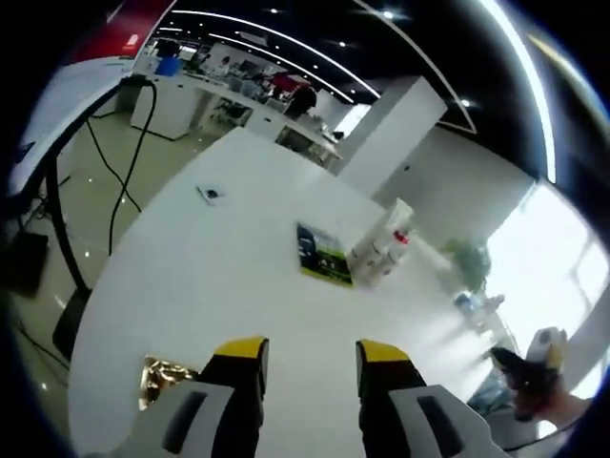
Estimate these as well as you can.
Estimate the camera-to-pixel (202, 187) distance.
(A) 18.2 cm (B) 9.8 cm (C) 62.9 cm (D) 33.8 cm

(D)

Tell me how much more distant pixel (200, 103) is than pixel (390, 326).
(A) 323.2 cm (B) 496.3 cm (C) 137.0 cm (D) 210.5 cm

(C)

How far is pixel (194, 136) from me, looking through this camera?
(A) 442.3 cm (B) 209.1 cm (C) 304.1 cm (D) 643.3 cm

(B)

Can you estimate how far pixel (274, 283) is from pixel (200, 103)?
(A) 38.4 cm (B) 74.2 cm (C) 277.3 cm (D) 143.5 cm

(C)

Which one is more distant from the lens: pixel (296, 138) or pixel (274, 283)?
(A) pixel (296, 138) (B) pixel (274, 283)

(A)

